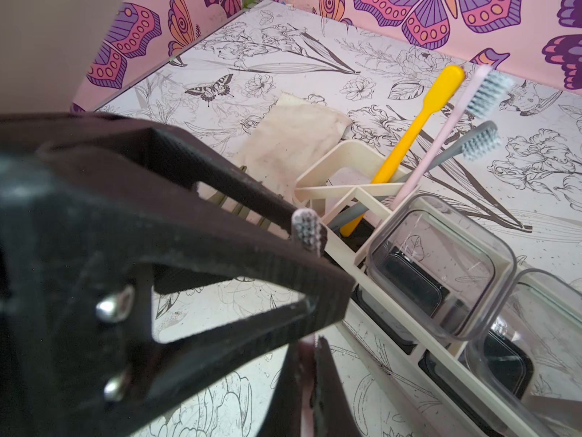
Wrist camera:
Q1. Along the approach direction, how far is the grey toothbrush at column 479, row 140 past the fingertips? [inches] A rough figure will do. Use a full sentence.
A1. Depth-wise, along the approach, the grey toothbrush at column 479, row 140 lies in front of the fingers by 4 inches.

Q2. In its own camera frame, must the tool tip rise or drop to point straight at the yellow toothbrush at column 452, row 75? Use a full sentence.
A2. In the camera picture, the jaws need to travel toward the yellow toothbrush at column 452, row 75 by going up.

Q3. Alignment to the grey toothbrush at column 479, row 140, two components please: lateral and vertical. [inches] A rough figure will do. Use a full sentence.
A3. To line the gripper up with the grey toothbrush at column 479, row 140, it should move 4 inches to the right and 2 inches up.

